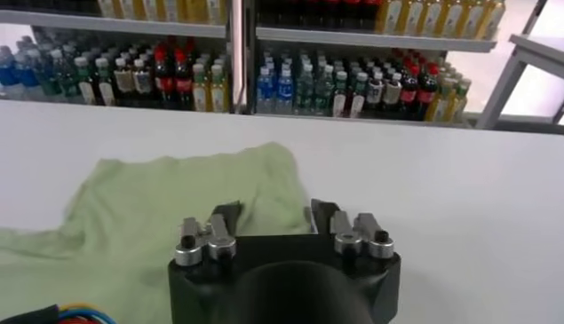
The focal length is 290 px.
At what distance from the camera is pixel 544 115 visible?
5.974ft

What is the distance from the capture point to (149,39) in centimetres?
105.8

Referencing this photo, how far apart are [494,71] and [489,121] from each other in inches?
27.02

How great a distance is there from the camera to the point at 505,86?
0.91 metres

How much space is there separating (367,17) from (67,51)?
1.03 metres

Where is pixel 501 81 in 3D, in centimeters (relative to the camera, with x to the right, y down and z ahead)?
(70.6, -26.0, 91.9)

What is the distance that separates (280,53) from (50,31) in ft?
2.65

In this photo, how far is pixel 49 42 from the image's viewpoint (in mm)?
1016

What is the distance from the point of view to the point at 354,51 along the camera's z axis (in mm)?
1086

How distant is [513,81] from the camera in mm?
895

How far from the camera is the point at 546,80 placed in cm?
166.3

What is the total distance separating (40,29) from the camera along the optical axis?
3.338 ft

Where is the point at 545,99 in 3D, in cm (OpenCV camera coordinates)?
(161.0, -37.9, 174.1)

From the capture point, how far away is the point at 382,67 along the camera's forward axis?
105.3 cm

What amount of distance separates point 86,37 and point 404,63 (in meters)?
1.16

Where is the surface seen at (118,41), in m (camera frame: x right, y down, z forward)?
(-0.598, -0.442, 1.065)
